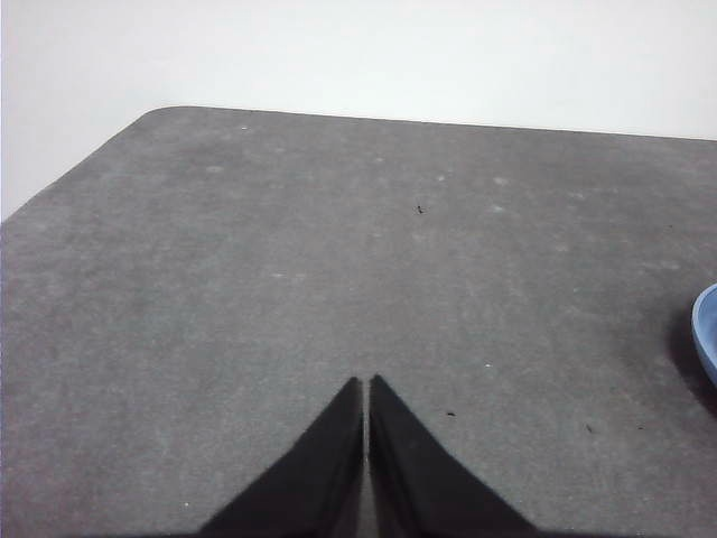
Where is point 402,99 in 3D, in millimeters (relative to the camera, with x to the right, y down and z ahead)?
(48, -229, 684)

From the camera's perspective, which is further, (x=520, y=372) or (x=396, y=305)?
(x=396, y=305)

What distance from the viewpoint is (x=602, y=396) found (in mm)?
289

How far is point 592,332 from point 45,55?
723 mm

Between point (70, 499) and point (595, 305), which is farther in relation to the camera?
point (595, 305)

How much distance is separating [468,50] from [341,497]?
2.165 ft

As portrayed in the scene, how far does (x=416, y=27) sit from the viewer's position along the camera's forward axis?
0.64m

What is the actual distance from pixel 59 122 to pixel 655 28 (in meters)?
0.79

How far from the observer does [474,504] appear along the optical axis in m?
0.07

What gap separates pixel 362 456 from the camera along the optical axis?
0.11 meters

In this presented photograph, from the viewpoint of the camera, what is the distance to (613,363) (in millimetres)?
313

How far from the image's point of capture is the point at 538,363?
30.9 centimetres

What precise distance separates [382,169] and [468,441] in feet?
1.17

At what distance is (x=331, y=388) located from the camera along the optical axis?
0.28 meters

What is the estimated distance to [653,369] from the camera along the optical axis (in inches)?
12.20

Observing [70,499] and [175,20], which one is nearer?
[70,499]

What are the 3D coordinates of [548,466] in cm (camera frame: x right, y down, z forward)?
(8.8, 9.5, 24.7)

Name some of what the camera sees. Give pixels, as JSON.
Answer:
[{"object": "blue plate", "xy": [708, 336]}]
